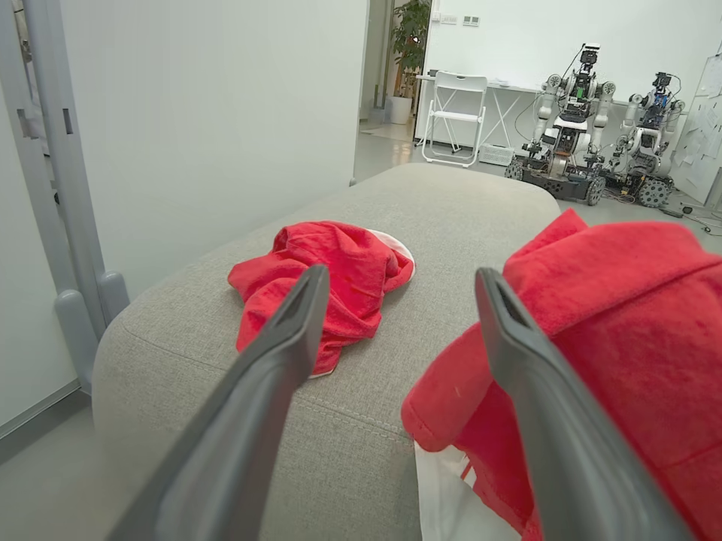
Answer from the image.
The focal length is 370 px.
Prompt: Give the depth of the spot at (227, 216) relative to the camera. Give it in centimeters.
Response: 93.4 centimeters, roughly.

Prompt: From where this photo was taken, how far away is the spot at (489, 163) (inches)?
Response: Close to 139.0 inches.

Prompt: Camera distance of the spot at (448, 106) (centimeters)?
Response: Estimated at 395.4 centimeters.

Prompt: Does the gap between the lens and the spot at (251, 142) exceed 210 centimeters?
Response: nope

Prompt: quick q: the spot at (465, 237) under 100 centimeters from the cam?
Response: yep

